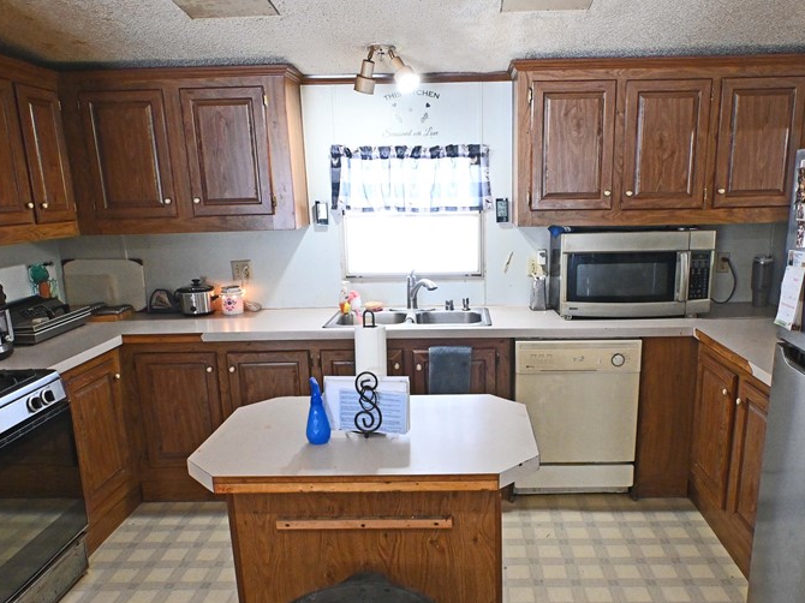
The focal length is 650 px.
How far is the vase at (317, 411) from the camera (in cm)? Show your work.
Edges: (314, 377), (314, 445)
Physical span ~ 19.3 cm
Span in pixels = 445 - 377 = 68 px
Distance = focal length * physical span / span in pixels = 650 * 19.3 / 68 = 184.5 cm
